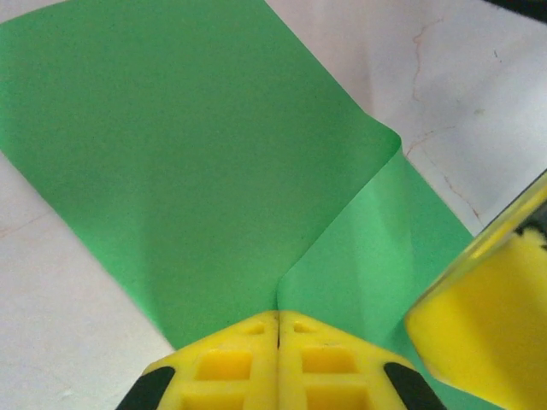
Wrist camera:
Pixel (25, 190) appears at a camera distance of 0.088 metres.
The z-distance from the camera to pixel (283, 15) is 0.125 metres.
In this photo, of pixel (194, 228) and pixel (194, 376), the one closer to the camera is pixel (194, 376).
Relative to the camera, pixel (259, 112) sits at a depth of 0.113 metres.
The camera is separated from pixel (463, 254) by 0.089 metres.
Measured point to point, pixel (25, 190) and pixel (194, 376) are 0.068 metres apart.
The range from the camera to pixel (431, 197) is 0.123 metres.
